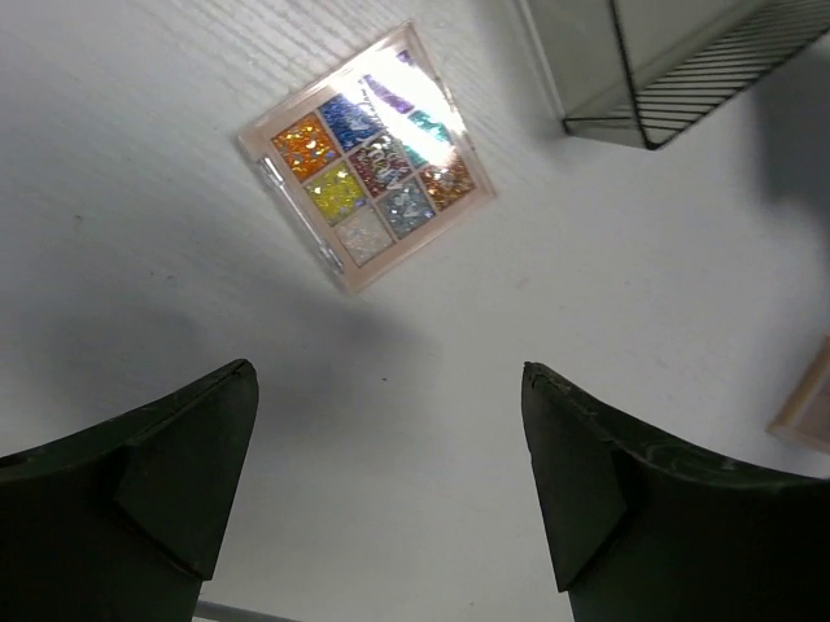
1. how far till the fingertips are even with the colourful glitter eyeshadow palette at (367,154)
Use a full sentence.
Looking down the gripper's axis, the fingertips are behind the colourful glitter eyeshadow palette at (367,154) by 82 millimeters.
